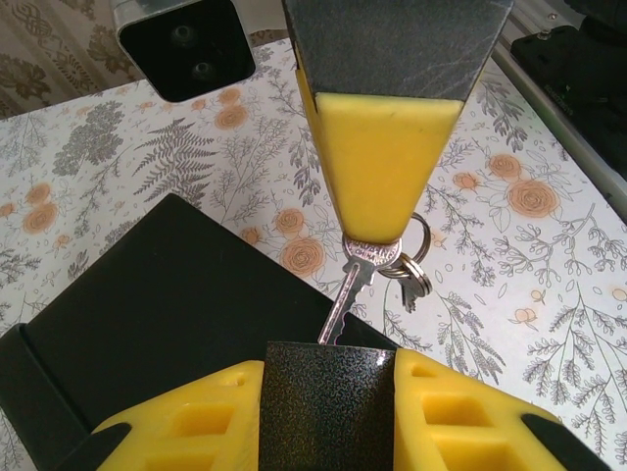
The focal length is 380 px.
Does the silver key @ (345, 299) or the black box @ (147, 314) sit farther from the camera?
That would be the black box.

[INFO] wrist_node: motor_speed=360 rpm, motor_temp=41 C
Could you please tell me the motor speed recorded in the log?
360 rpm

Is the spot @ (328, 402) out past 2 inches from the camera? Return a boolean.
true

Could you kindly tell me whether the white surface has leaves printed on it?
Yes, it does.

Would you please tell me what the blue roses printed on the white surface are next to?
The roses printed on the white surface are orange, not blue.

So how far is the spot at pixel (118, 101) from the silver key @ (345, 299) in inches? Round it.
About 21 inches.

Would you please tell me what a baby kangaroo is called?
A joey

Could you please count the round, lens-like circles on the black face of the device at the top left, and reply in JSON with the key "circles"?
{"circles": 2}

